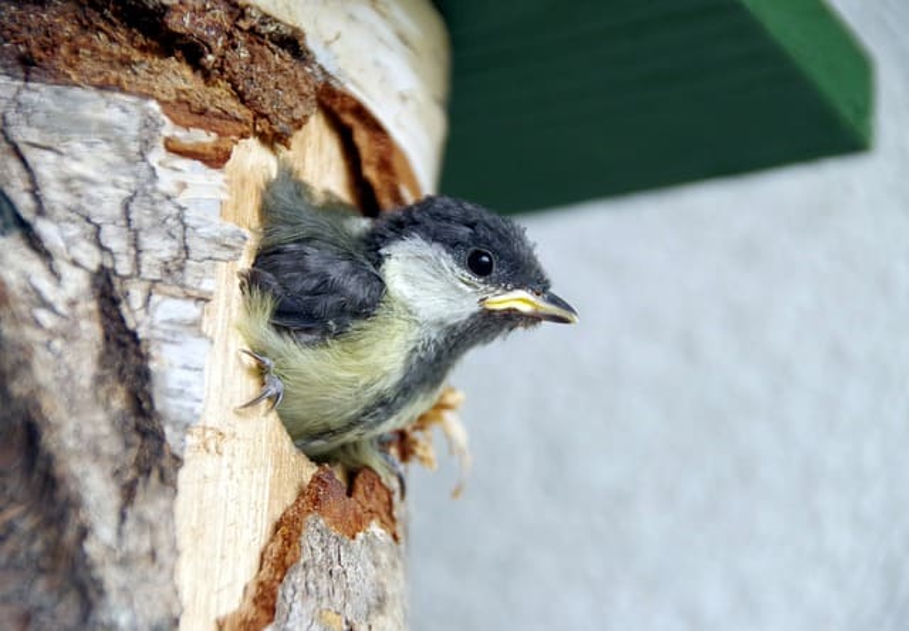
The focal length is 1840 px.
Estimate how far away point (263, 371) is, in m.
0.249
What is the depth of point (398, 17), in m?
0.290
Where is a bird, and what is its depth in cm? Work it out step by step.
Location: (378, 310)
Edges: (245, 404), (529, 242)
Apparent size = sqrt((529 - 245)^2 + (404 - 242)^2) = 327 px
True size: about 4.9 cm
Distance = focal length * true size / apparent size = 1840 * 4.9 / 327 = 27.6 cm
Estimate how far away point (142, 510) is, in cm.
22.4
